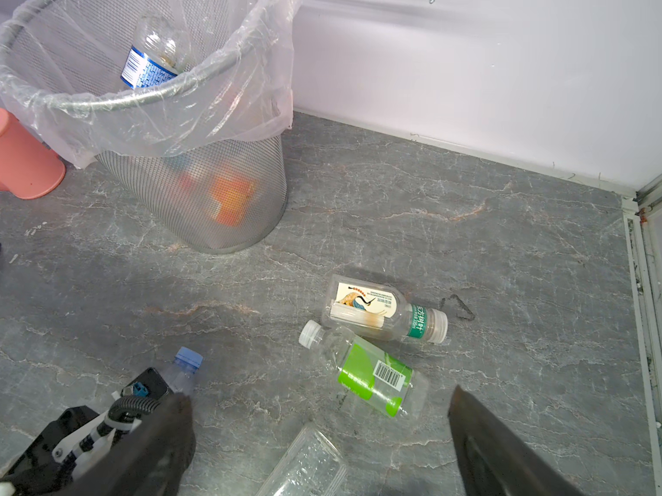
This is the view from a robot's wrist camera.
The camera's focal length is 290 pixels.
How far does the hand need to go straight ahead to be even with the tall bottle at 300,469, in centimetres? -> 10.5cm.
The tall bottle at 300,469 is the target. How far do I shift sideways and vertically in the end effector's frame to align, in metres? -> 0.017m left and 0.235m down.
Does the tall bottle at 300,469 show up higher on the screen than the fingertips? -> No.
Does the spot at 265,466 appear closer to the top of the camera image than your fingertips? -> No.
